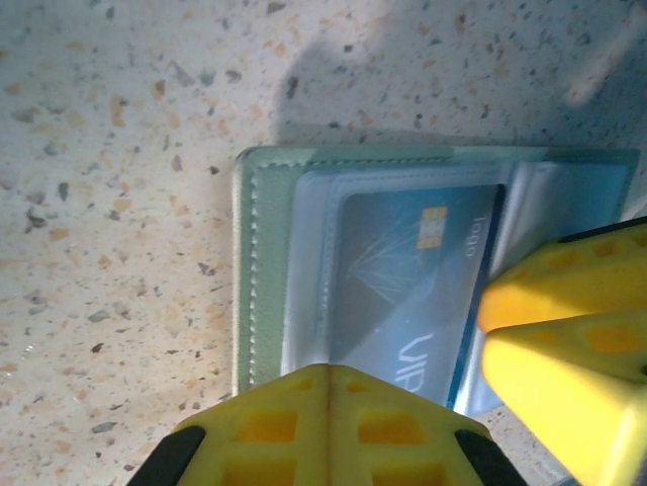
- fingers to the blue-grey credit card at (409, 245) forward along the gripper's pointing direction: 2 centimeters
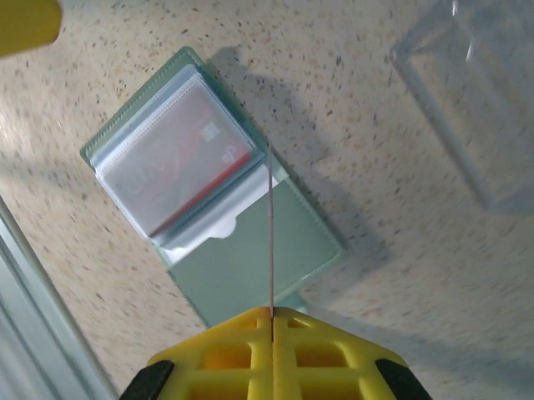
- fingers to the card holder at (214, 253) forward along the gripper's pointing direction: 10 centimeters
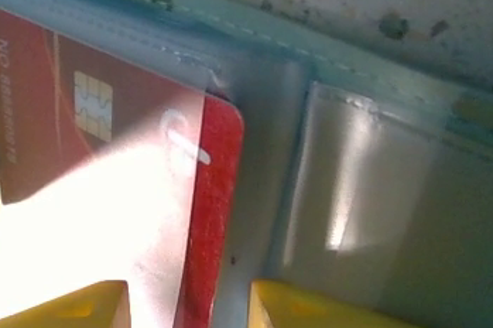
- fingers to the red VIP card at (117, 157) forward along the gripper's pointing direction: 2 centimeters
